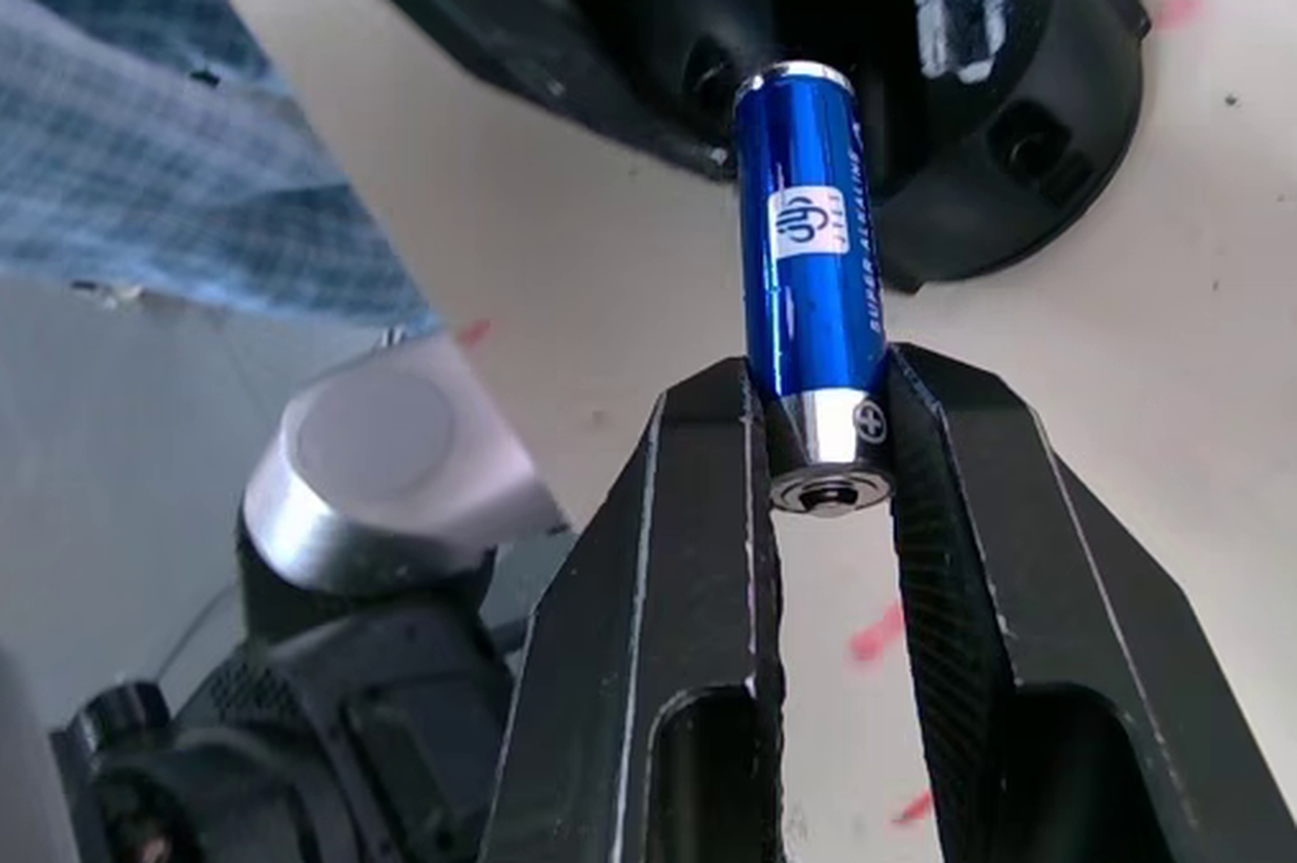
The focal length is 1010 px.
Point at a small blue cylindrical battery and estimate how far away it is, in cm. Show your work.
Pixel: (810, 277)
Edge pixels: (743, 292), (880, 284)
Span in pixels = √((880 − 743)² + (292 − 284)²) = 137 px
Actual span ≈ 1.5 cm
Distance = focal length × actual span / span in pixels = 1010 × 1.5 / 137 = 11.1 cm
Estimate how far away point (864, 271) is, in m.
0.106
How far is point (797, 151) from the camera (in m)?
0.114
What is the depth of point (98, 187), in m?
0.672
